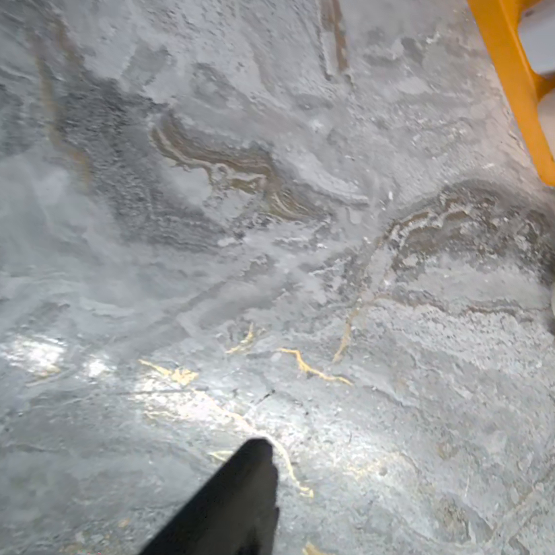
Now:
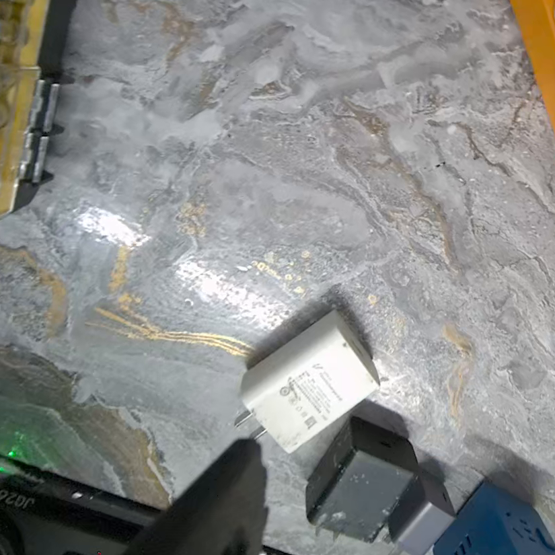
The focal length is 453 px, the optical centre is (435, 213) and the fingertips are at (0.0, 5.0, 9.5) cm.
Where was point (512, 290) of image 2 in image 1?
[377, 493]
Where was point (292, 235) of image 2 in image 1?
[103, 508]
